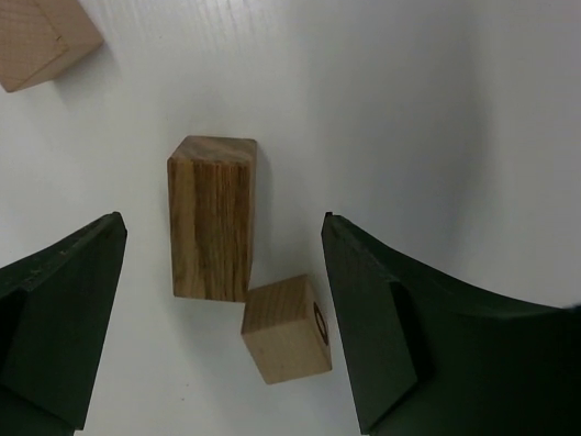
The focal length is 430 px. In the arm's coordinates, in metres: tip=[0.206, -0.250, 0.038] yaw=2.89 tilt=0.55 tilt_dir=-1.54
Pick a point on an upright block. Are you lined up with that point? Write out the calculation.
Upright block: pixel (212, 216)
Going straight down, the gripper lands at: (225, 218)
Error right in the picture ~ -0.005 m
Error up in the picture ~ 0.001 m
Picture right, in the arm's axes = (cos(yaw), sin(yaw)) = (cos(2.89), sin(2.89)) = (-0.969, 0.249)
Picture up, in the arm's axes = (-sin(yaw), cos(yaw)) = (-0.249, -0.969)
Move = error right * picture right + error up * picture up = -0.005 * (-0.969, 0.249) + 0.001 * (-0.249, -0.969) = (0.005, -0.002) m
New position = tip + move = (0.206, -0.250) + (0.005, -0.002) = (0.211, -0.252) m
Length of the move = sqrt(0.005**2 + (-0.002)**2) = 0.005 m
Lined up (within 0.02 m)? 0.005 < 0.02, so yes
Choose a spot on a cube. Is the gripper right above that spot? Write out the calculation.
Cube: pixel (287, 328)
Going straight down, the gripper lands at: (225, 218)
Error right in the picture ~ 0.023 m
Error up in the picture ~ -0.048 m
Picture right, in the arm's axes = (cos(yaw), sin(yaw)) = (cos(2.89), sin(2.89)) = (-0.969, 0.249)
Picture up, in the arm's axes = (-sin(yaw), cos(yaw)) = (-0.249, -0.969)
Move = error right * picture right + error up * picture up = 0.023 * (-0.969, 0.249) + (-0.048) * (-0.249, -0.969) = (-0.010, 0.052) m
New position = tip + move = (0.206, -0.250) + (-0.010, 0.052) = (0.196, -0.198) m
Length of the move = sqrt((-0.010)**2 + 0.052**2) = 0.053 m
Lined up (within 0.02 m)? 0.053 >= 0.02, so no
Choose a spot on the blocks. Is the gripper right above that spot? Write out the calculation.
Blocks: pixel (26, 28)
Going straight down, the gripper lands at: (225, 218)
Error right in the picture ~ -0.064 m
Error up in the picture ~ 0.066 m
Picture right, in the arm's axes = (cos(yaw), sin(yaw)) = (cos(2.89), sin(2.89)) = (-0.969, 0.249)
Picture up, in the arm's axes = (-sin(yaw), cos(yaw)) = (-0.249, -0.969)
Move = error right * picture right + error up * picture up = -0.064 * (-0.969, 0.249) + 0.066 * (-0.249, -0.969) = (0.046, -0.080) m
New position = tip + move = (0.206, -0.250) + (0.046, -0.080) = (0.252, -0.330) m
Length of the move = sqrt(0.046**2 + (-0.080)**2) = 0.092 m
Lined up (within 0.02 m)? 0.092 >= 0.02, so no
